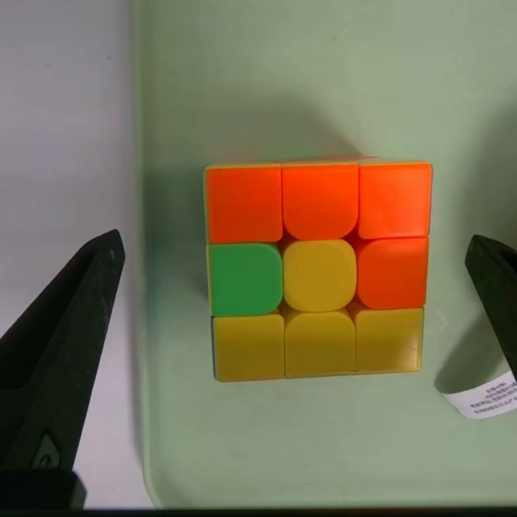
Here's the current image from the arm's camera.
**Planning a pinch grasp on the puzzle cube seen at (x=319, y=276): how wide is it in centimetres?**
Around 5.6 centimeters

